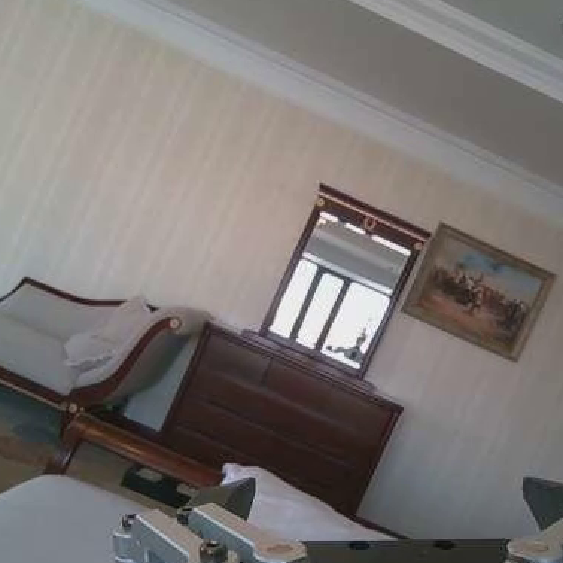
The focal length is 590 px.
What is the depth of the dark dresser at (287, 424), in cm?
318.0
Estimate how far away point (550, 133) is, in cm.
300.4
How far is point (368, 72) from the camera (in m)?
3.193
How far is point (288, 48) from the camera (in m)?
3.322
